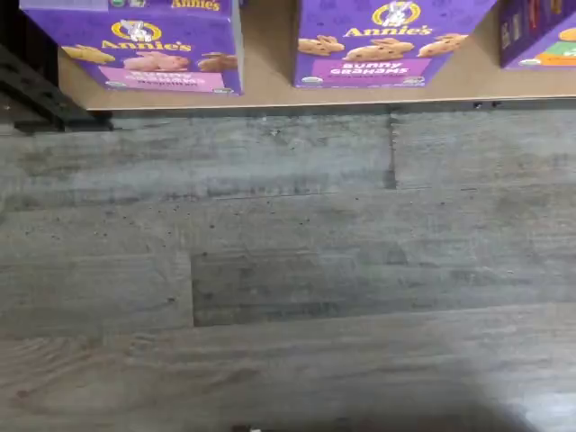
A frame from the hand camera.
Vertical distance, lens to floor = 61.9 cm
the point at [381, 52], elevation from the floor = 17.1 cm
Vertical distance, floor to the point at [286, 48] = 7.1 cm
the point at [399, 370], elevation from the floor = 0.0 cm
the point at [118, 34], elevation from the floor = 23.4 cm
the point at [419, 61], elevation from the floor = 14.6 cm
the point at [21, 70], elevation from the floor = 19.2 cm
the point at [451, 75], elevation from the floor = 6.8 cm
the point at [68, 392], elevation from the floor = 0.0 cm
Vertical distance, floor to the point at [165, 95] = 7.6 cm
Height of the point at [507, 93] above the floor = 6.6 cm
